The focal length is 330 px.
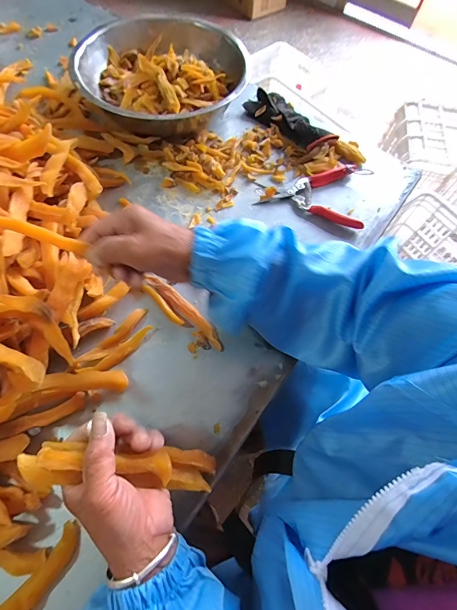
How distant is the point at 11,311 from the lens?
0.331 meters

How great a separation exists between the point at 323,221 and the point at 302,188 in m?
0.069

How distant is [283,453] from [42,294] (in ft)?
1.191

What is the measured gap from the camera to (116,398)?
15.72 inches

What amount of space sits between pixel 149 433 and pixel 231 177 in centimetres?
42.9

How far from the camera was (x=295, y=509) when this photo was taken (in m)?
0.300

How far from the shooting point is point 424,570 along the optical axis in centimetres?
20.4

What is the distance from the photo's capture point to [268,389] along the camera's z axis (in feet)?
1.361

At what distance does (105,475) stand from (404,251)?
38.54 inches

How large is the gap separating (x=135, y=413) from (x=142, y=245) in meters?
0.208

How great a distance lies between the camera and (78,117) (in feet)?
1.838

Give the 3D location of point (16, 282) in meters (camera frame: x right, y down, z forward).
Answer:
(-0.237, -0.025, 0.366)

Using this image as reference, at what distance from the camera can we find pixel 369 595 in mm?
232

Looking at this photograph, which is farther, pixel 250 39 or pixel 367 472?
pixel 250 39

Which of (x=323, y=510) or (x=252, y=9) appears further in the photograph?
(x=252, y=9)

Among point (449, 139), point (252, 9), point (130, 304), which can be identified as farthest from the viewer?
point (252, 9)

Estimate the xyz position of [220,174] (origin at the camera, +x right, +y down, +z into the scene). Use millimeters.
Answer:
(-14, -219, 549)

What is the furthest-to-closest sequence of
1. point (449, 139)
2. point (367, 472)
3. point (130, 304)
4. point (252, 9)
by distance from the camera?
point (252, 9) → point (449, 139) → point (130, 304) → point (367, 472)

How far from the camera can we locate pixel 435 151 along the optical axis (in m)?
0.943

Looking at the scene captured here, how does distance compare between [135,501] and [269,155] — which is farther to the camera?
[269,155]

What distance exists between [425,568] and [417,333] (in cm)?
16.2

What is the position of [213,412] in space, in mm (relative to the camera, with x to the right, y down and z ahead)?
(-19, 131, 399)

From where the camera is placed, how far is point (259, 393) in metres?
0.412
